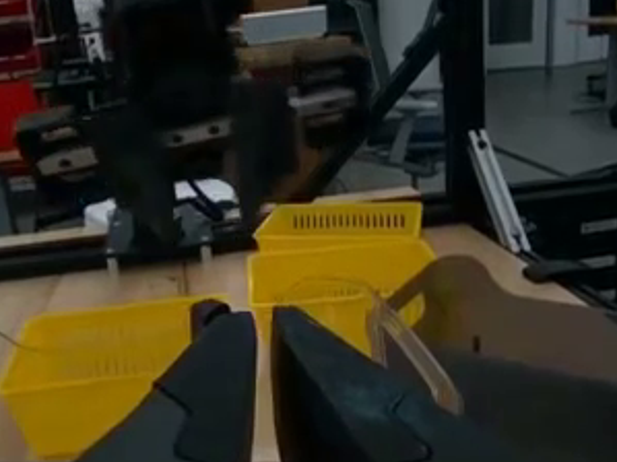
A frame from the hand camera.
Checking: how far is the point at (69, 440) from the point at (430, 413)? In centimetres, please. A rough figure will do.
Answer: 39 cm.
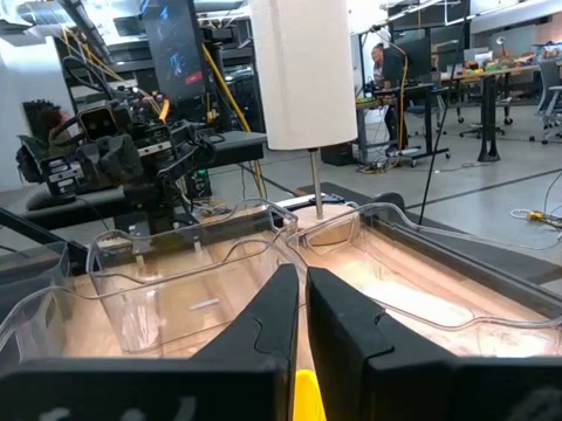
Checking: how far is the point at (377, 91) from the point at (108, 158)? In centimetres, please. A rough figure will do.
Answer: 397 cm.
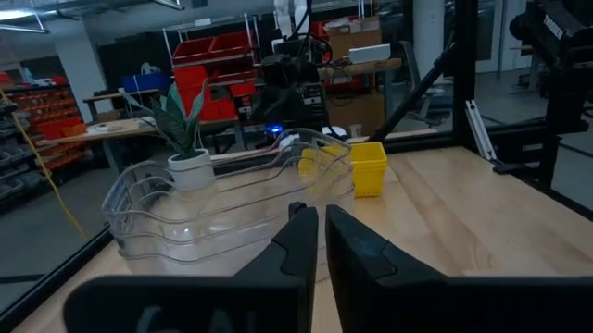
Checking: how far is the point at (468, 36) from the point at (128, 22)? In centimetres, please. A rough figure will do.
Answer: 509 cm.
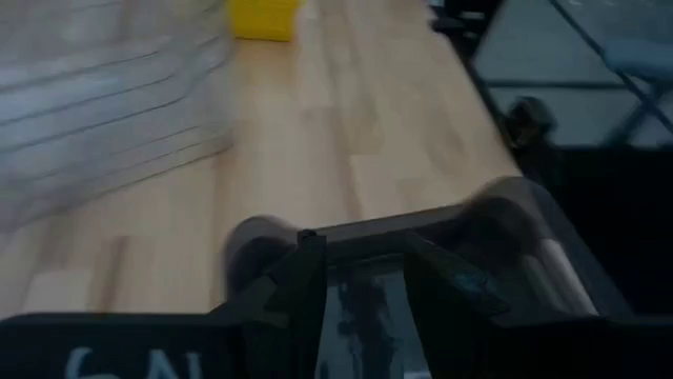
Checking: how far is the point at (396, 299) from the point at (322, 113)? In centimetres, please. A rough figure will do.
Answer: 23 cm.
